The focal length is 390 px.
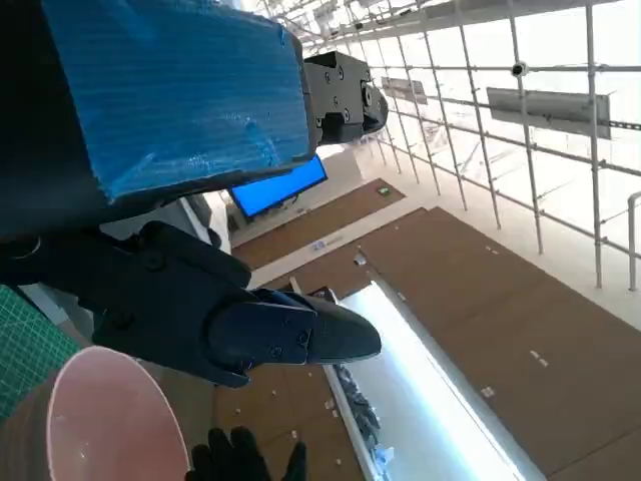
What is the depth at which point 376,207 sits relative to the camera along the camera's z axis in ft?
15.820

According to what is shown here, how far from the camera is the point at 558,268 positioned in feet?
10.022

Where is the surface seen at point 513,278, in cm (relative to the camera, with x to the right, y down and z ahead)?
(148.5, 26.7, 299.0)

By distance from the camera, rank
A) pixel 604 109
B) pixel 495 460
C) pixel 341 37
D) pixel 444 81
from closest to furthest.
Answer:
pixel 495 460, pixel 604 109, pixel 444 81, pixel 341 37

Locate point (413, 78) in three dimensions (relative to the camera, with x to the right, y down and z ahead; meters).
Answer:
(1.128, -1.973, 4.693)

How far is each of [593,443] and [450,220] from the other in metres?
2.340

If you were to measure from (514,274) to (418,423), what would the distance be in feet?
4.605

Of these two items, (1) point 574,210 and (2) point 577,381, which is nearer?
(2) point 577,381

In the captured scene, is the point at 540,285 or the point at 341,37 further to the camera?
the point at 341,37

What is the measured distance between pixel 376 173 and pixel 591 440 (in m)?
4.270

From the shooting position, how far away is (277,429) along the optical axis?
247.4 cm

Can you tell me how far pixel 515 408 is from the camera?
85.66 inches

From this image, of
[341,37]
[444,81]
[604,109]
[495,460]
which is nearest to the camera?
[495,460]

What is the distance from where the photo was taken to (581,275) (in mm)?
2921

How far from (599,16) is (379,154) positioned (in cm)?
368.5

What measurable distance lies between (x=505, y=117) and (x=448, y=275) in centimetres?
156.5

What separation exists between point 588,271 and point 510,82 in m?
1.694

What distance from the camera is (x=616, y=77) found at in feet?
8.337

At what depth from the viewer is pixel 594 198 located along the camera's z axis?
9.872 feet

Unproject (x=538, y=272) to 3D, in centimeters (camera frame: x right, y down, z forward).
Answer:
(165.8, 21.9, 295.3)

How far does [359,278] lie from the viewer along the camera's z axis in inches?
147.42

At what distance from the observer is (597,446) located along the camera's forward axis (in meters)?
1.892

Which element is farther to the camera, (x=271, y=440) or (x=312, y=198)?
(x=312, y=198)
